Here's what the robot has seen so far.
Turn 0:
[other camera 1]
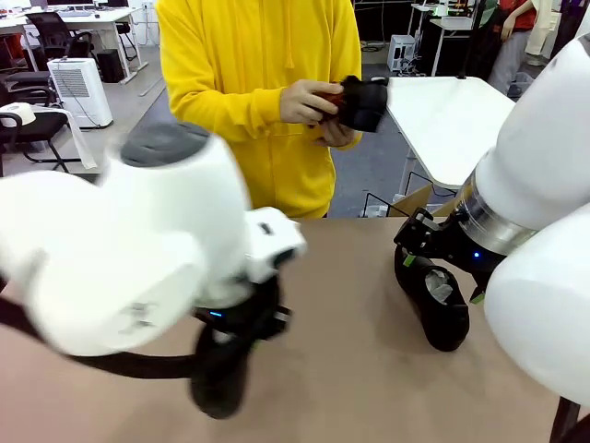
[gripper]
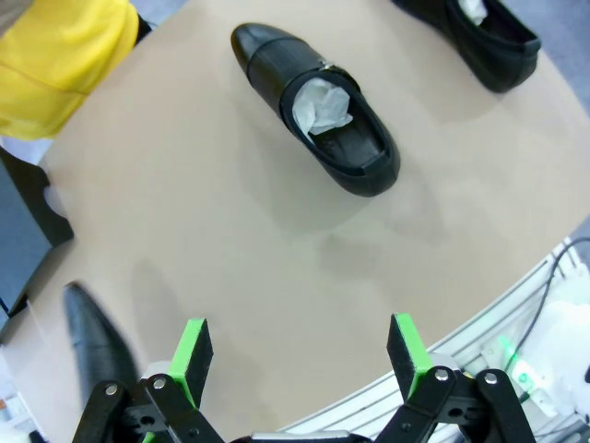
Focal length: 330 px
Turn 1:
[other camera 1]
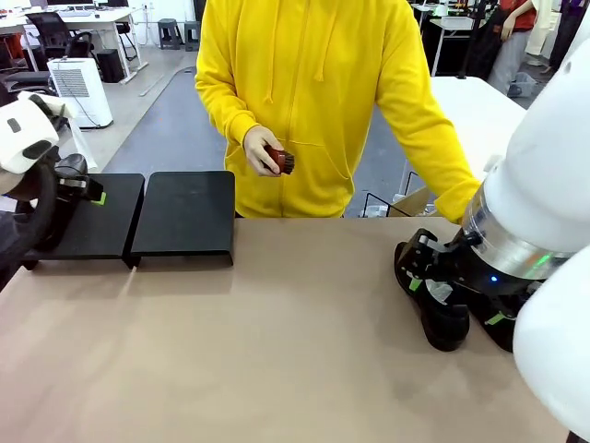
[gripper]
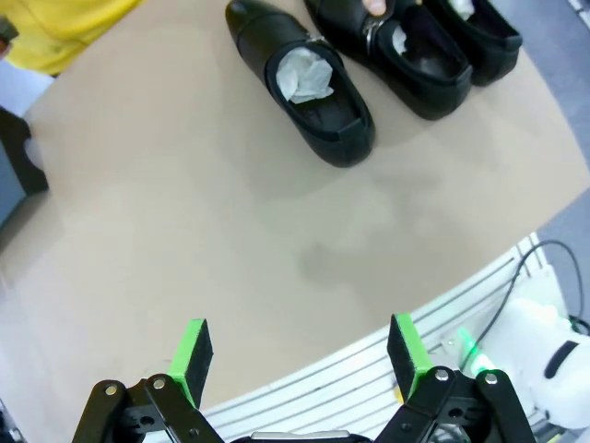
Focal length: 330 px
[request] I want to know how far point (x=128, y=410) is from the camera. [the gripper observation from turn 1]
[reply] 8.3 centimeters
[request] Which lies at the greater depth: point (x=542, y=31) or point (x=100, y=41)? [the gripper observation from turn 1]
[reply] point (x=542, y=31)
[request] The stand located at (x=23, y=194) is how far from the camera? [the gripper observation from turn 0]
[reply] 40.3 centimeters
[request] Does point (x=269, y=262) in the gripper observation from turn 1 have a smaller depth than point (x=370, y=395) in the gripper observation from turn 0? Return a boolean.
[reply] true
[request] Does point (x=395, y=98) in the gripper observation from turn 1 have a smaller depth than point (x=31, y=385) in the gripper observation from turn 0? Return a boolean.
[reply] true
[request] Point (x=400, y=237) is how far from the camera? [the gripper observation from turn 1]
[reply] 37.8 centimeters
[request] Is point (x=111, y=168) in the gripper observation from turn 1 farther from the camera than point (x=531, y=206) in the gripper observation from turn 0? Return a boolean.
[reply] true
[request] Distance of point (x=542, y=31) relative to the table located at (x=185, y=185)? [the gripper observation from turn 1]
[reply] 179.3 centimeters
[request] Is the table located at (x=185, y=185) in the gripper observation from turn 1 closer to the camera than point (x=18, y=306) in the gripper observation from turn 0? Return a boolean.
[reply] true
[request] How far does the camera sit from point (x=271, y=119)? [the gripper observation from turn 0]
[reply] 39.7 centimeters
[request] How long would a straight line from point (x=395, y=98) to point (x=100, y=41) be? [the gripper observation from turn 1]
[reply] 47.5 centimeters
